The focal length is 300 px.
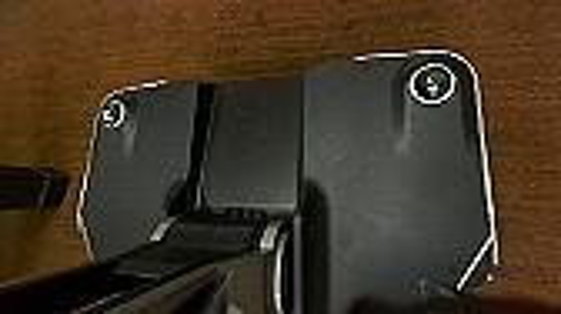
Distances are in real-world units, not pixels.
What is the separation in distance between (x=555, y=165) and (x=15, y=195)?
1294 millimetres

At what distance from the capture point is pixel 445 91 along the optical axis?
0.393 metres

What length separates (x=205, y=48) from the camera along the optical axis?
2.776ft

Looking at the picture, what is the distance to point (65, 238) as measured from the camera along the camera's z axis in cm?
91.3

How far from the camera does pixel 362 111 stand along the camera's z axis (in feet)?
1.396

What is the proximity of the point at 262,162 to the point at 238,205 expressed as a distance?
79 millimetres

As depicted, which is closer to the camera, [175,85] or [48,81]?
[175,85]

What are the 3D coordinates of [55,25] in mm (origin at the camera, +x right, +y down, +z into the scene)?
(-785, -463, 1057)

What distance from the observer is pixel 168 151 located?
517 millimetres

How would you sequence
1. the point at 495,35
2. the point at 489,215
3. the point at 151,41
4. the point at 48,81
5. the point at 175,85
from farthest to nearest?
the point at 48,81, the point at 151,41, the point at 495,35, the point at 175,85, the point at 489,215

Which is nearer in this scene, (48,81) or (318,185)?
(318,185)

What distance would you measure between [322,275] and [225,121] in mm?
303

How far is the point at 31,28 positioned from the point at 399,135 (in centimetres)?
133.4

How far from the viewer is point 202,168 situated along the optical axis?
517mm

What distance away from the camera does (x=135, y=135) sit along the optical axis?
54.9 cm

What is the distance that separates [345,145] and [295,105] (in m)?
0.126

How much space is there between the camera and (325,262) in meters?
0.398

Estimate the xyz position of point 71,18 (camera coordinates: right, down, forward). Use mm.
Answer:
(-711, -476, 1034)

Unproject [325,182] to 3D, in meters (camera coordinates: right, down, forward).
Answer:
(0.064, 0.035, 0.419)

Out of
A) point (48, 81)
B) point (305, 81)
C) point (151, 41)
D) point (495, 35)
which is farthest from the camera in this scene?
point (48, 81)

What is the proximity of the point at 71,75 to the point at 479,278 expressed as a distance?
120.2 centimetres

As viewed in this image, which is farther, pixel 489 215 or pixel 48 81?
pixel 48 81

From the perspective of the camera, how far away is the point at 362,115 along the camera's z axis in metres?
0.425
